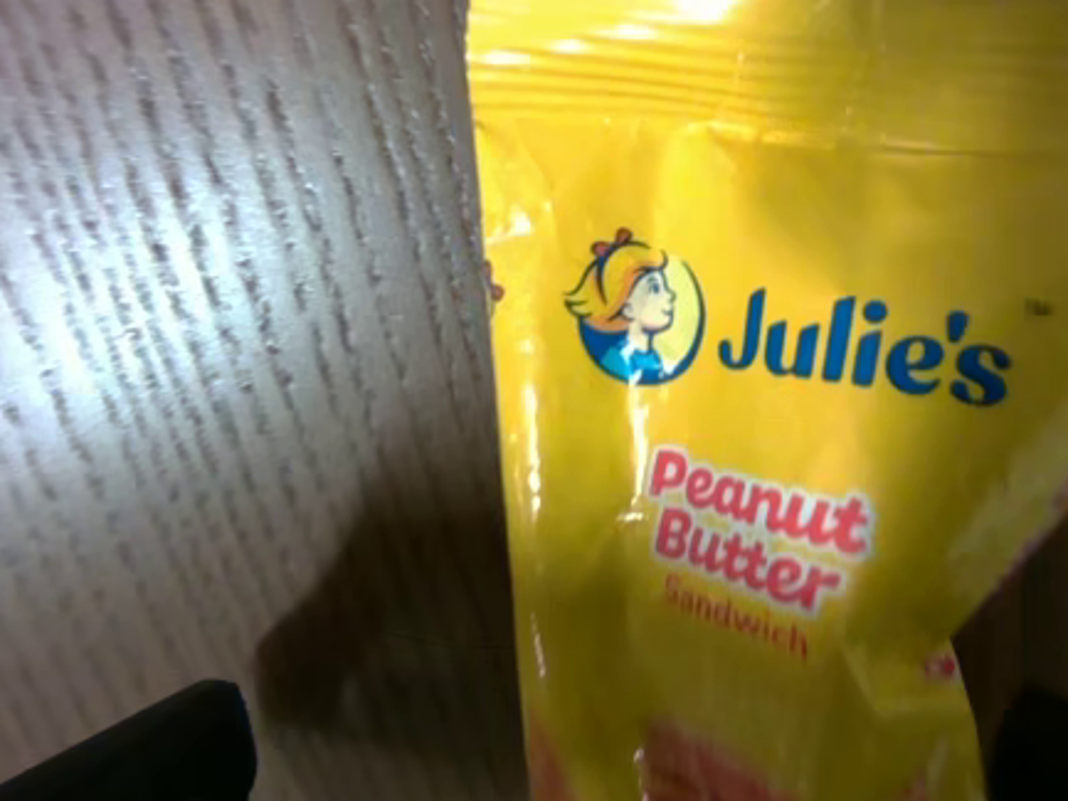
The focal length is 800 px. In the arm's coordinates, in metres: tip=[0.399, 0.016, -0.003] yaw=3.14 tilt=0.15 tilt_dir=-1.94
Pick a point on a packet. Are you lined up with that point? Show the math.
Packet: pixel (869, 218)
Going straight down, the gripper lands at: (607, 728)
Offset right in the image ≈ 0.021 m
Offset up in the image ≈ 0.059 m
Image right, in the arm's axes = (cos(yaw), sin(yaw)) = (cos(3.14), sin(3.14)) = (-1.000, 0.002)
Image up, in the arm's axes = (-sin(yaw), cos(yaw)) = (-0.002, -1.000)
Move = offset right × image right + offset up × image up = 0.021 × (-1.000, 0.002) + 0.059 × (-0.002, -1.000) = (-0.021, -0.059) m
Goal = tip + move = (0.399, 0.016) + (-0.021, -0.059) = (0.378, -0.043) m
Length of the move = √((-0.021)² + (-0.059)²) = 0.063 m
Lined up (within 0.02 m)? 0.063 ≥ 0.02, so no
